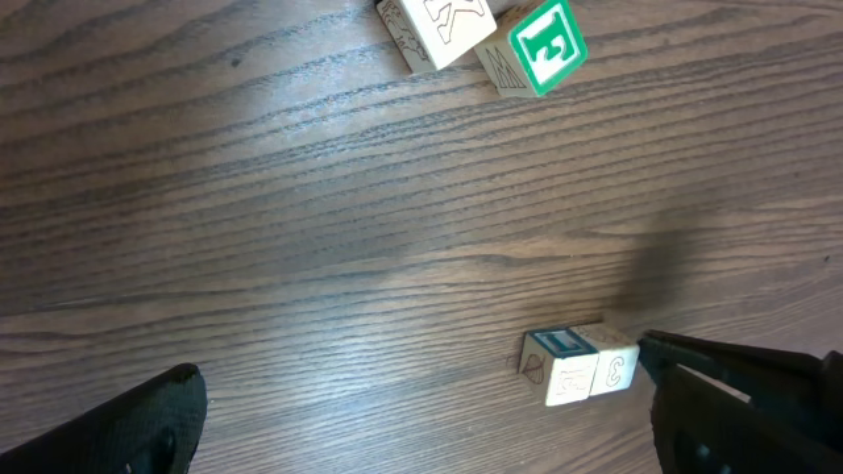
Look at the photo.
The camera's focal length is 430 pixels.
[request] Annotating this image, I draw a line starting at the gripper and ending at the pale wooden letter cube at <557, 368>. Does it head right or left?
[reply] right
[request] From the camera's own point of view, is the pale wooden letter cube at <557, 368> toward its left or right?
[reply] right
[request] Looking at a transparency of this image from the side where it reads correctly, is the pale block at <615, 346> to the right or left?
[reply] right
